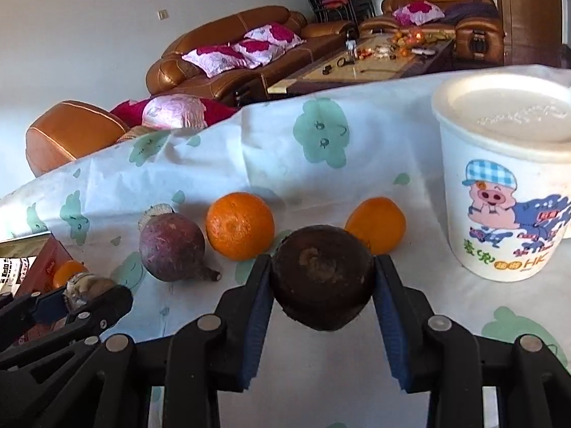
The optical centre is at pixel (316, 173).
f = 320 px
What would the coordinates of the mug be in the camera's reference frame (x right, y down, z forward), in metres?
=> (0.082, 0.003, 0.113)
